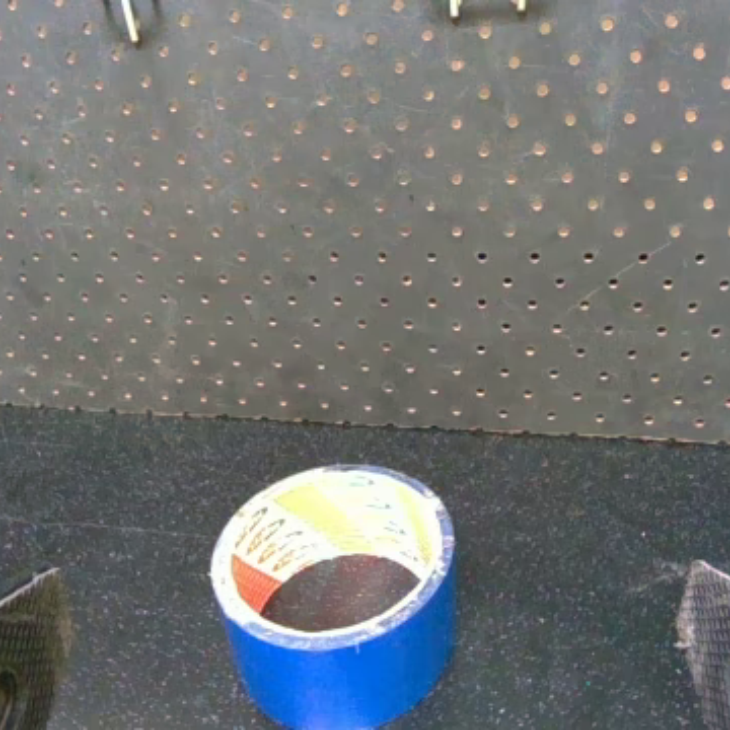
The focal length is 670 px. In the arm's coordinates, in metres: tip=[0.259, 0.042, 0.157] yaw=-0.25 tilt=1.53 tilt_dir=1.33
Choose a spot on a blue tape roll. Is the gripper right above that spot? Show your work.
Blue tape roll: pixel (341, 678)
Going straight down, the gripper lands: below the image
Error right in the image ≈ -0.021 m
Error up in the image ≈ 0.067 m
Image right, in the arm's axes = (cos(yaw), sin(yaw)) = (cos(-0.25), sin(-0.25)) = (0.969, -0.247)
Image up, in the arm's axes = (-sin(yaw), cos(yaw)) = (0.247, 0.969)
Move = error right * image right + error up * image up = -0.021 * (0.969, -0.247) + 0.067 * (0.247, 0.969) = (-0.004, 0.070) m
Target = tip + move = (0.259, 0.042) + (-0.004, 0.070) = (0.255, 0.112) m
Length of the move = sqrt((-0.004)^2 + 0.070^2) = 0.070 m
Lined up (within 0.02 m)? 0.070 >= 0.02, so no
